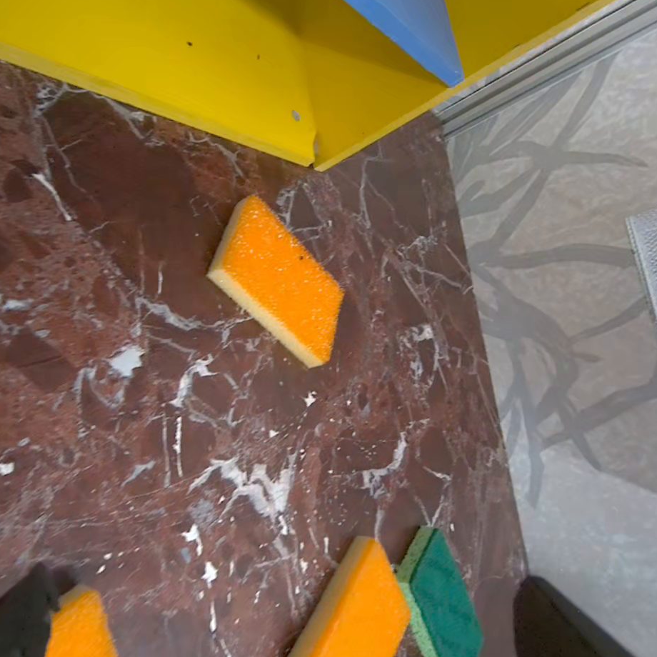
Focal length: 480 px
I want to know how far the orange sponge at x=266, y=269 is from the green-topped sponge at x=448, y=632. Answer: 329mm
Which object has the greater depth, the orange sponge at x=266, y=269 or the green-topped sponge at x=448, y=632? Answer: the green-topped sponge
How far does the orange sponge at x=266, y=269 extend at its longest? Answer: 116mm
